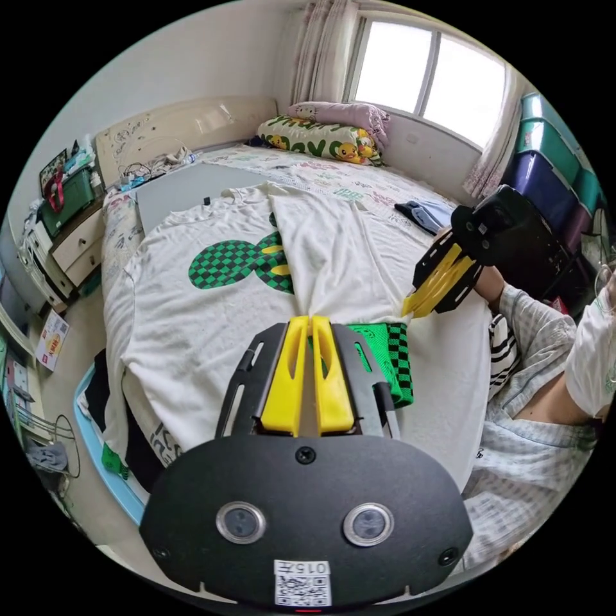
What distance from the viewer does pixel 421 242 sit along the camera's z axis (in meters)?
0.589

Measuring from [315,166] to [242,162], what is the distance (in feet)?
2.052

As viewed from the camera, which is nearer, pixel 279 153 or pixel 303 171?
pixel 303 171

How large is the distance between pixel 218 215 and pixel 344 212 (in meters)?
0.451

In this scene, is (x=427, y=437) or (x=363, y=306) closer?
(x=427, y=437)

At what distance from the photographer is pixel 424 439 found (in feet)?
0.686

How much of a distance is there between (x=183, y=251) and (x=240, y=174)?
79.8cm

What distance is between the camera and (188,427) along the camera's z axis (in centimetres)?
20.1

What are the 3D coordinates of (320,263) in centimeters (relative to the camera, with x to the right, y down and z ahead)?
(2.4, -11.4, 40.0)

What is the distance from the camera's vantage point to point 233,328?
0.996ft

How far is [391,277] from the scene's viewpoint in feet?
1.408

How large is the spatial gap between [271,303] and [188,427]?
25.8 cm

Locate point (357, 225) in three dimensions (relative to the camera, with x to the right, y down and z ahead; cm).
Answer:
(15.9, -29.4, 54.9)

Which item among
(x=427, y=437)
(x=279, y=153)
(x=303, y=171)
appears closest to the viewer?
(x=427, y=437)

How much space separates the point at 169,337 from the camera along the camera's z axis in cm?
28.0

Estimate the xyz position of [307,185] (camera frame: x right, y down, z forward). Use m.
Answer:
(-0.014, -0.655, 0.782)

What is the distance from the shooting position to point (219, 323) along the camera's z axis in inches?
12.06

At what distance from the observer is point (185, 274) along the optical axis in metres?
0.363

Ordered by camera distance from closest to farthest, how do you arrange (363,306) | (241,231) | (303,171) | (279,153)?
(363,306) < (241,231) < (303,171) < (279,153)

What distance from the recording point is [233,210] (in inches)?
21.51

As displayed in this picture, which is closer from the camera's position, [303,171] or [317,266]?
[317,266]

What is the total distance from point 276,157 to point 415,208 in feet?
4.389

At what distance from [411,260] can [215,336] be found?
1.870 feet
